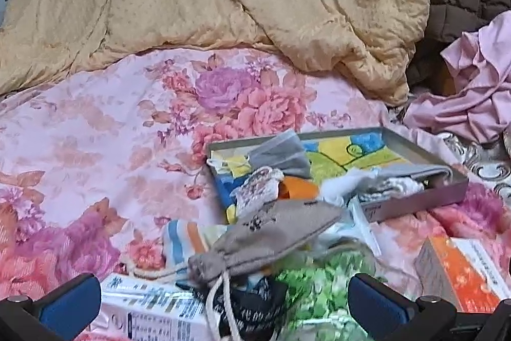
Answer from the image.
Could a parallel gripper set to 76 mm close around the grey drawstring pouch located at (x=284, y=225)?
yes
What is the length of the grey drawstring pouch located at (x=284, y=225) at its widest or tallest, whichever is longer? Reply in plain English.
142 mm end to end.
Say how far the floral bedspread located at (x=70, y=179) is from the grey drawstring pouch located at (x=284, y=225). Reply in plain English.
About 279 mm apart.
